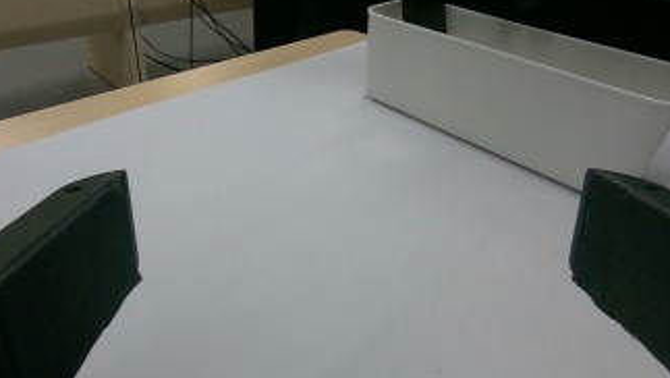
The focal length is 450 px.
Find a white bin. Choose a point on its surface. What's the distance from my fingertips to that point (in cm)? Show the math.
Where the fingertips would meet: pixel (355, 182), depth ≈ 11.4 cm
White bin: pixel (569, 104), depth ≈ 34.6 cm
Ahead = object depth - fingertip depth = 34.6 - 11.4 = 23.2 cm
Right of the fingertips ≈ 18.5 cm
Down from the fingertips ≈ -4.4 cm
Total distance = √(ahead² + right² + down²) = √(23.2² + 18.5² + (-4.4)²) = 30.0 cm
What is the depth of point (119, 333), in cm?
23.9
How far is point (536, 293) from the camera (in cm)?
28.3
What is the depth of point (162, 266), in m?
0.280
